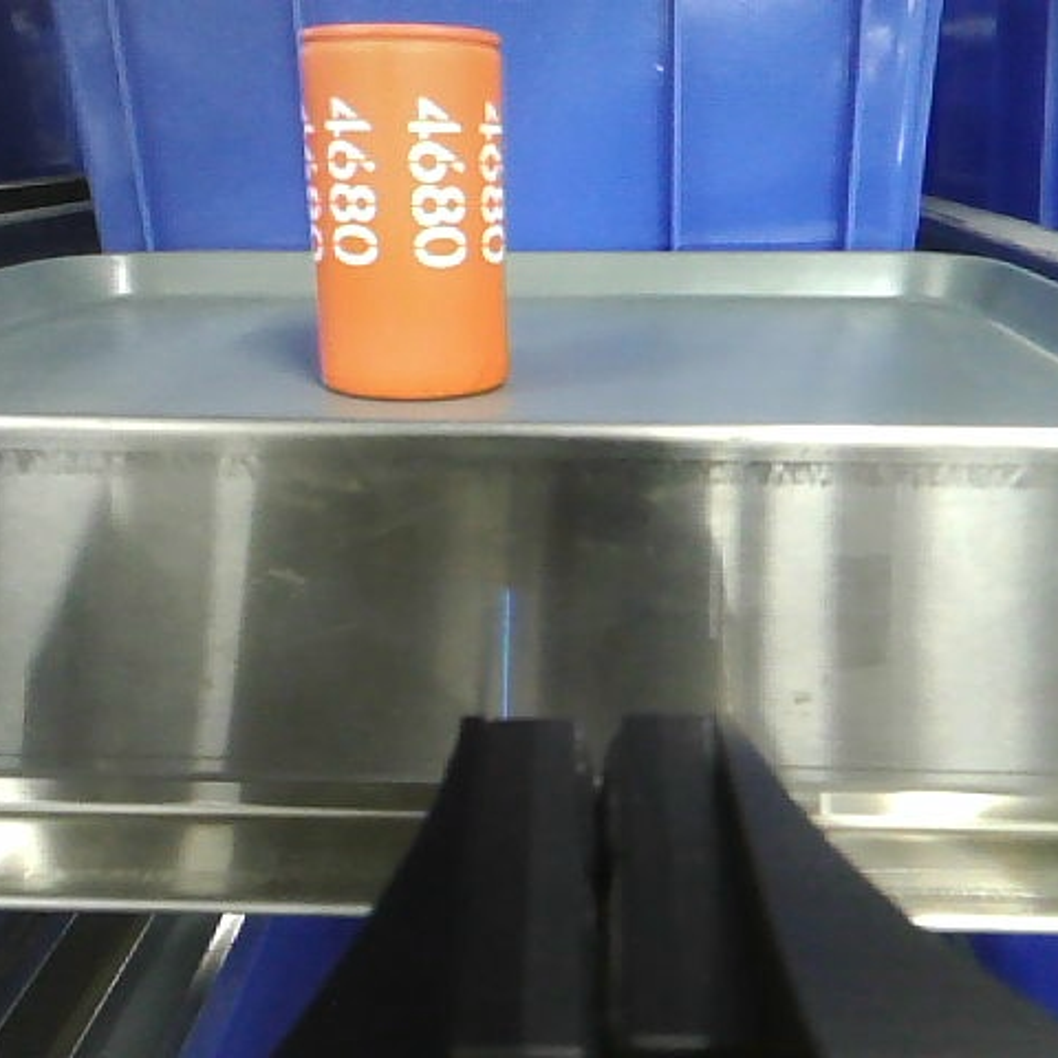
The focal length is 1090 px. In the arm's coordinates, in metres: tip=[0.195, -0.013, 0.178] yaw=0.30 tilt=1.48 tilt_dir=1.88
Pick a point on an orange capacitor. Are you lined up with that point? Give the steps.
Orange capacitor: pixel (404, 208)
Where the gripper would land if lowered vertically: (587, 763)
Offset right in the image: about -0.039 m
Offset up in the image: about 0.150 m
Image right, in the arm's axes = (cos(yaw), sin(yaw)) = (cos(0.30), sin(0.30)) = (0.955, 0.296)
Image up, in the arm's axes = (-sin(yaw), cos(yaw)) = (-0.296, 0.955)
Move = offset right * image right + offset up * image up = -0.039 * (0.955, 0.296) + 0.150 * (-0.296, 0.955) = (-0.082, 0.132) m
Target = tip + move = (0.195, -0.013) + (-0.082, 0.132) = (0.113, 0.119) m
Distance to move = sqrt((-0.082)^2 + 0.132^2) = 0.155 m
Lined up (within 0.02 m)? 0.155 >= 0.02, so no
